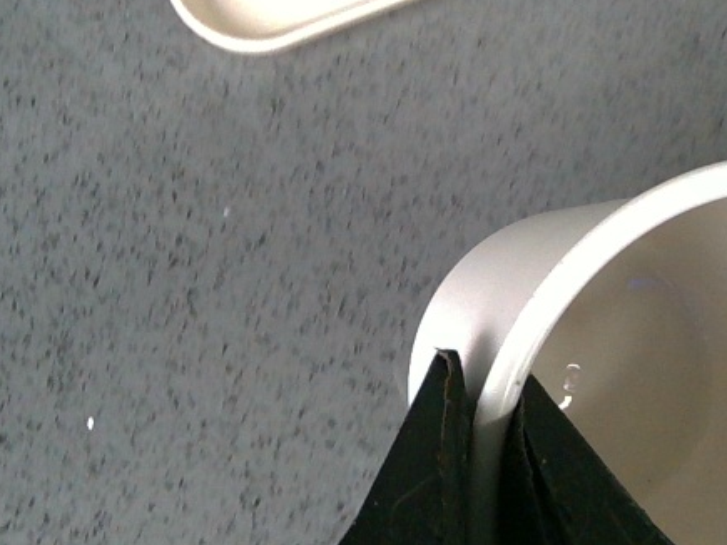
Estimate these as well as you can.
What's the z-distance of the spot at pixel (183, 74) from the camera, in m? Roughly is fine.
Looking through the camera, the spot at pixel (183, 74) is about 0.25m away.

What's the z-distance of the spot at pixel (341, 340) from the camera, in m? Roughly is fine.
Looking through the camera, the spot at pixel (341, 340) is about 0.24m away.

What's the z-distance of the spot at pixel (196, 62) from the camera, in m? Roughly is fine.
Looking through the camera, the spot at pixel (196, 62) is about 0.26m away.

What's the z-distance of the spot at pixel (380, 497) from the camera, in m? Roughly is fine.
Looking through the camera, the spot at pixel (380, 497) is about 0.07m away.

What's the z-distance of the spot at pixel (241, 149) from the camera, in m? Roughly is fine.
Looking through the camera, the spot at pixel (241, 149) is about 0.25m away.

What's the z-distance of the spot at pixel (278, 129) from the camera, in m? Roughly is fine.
Looking through the camera, the spot at pixel (278, 129) is about 0.25m away.

